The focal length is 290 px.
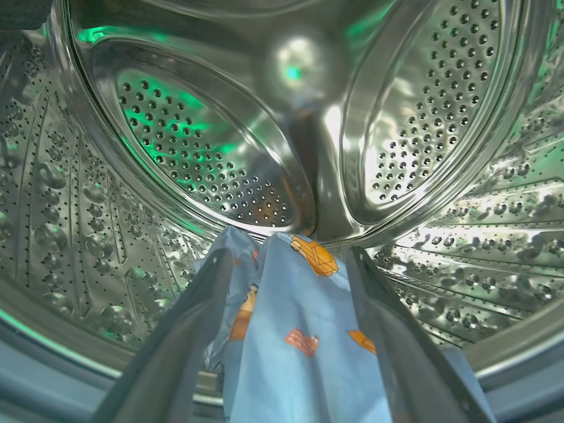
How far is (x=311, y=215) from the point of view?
43.0 cm

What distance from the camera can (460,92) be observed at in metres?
0.328

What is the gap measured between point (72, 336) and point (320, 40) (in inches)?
12.93

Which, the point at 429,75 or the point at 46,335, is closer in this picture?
the point at 46,335

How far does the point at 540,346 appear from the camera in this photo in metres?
0.131

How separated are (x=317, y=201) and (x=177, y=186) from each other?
0.199 m

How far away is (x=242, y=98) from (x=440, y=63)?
238 millimetres

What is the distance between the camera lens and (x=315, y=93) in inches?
13.24

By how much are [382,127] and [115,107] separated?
0.326m

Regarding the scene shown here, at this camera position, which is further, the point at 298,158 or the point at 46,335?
the point at 298,158

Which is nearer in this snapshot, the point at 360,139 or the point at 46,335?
the point at 46,335

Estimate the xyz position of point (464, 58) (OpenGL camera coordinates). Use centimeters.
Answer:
(20.8, 17.5, -31.0)

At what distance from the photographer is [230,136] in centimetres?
38.1

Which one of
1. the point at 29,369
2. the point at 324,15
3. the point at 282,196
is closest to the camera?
the point at 29,369

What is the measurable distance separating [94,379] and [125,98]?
0.314 m

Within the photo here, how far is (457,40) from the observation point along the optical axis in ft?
0.993

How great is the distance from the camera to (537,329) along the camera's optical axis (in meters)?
0.134

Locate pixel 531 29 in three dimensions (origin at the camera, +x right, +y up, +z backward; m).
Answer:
(0.259, 0.190, -0.270)

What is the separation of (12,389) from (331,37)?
35.9 cm

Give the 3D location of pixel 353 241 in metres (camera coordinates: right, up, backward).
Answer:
(0.106, -0.045, -0.425)

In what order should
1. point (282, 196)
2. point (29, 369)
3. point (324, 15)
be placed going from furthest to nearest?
1. point (282, 196)
2. point (324, 15)
3. point (29, 369)

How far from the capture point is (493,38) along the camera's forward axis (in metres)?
0.293

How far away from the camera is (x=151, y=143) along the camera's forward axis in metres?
0.378
